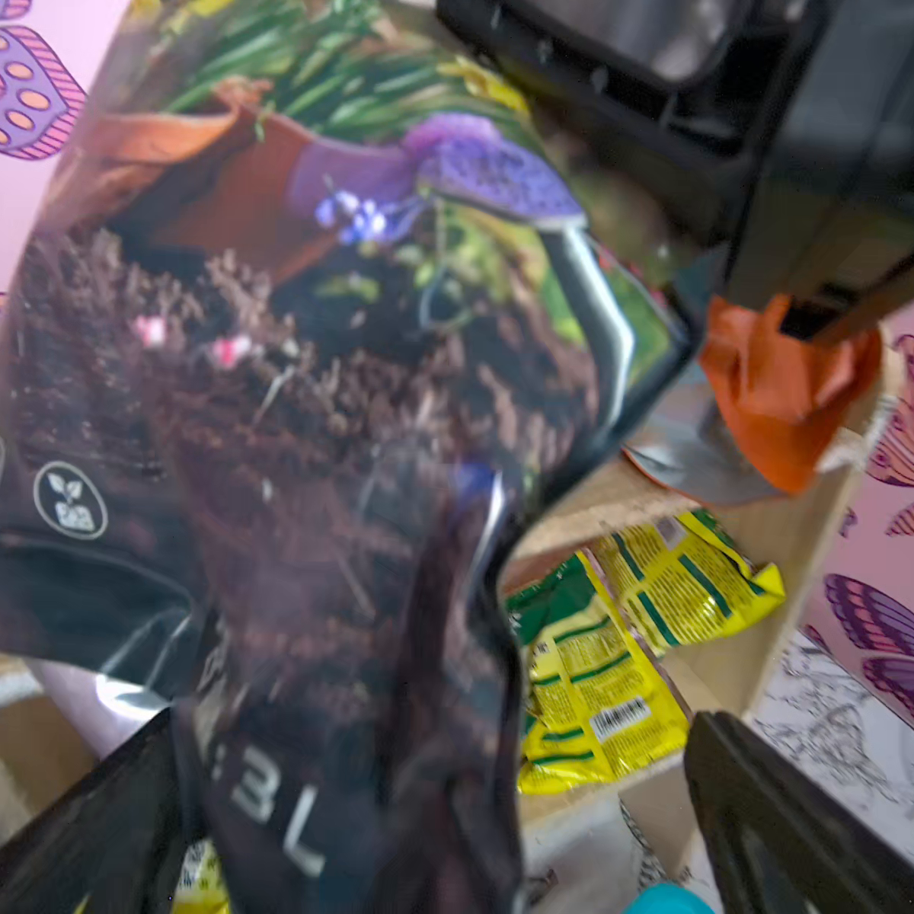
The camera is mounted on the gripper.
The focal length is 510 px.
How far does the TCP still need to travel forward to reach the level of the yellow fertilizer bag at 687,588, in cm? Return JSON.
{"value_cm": 20.7}

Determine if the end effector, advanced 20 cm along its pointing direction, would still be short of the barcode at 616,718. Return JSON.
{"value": false}

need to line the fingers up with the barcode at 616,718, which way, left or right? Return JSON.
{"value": "right"}

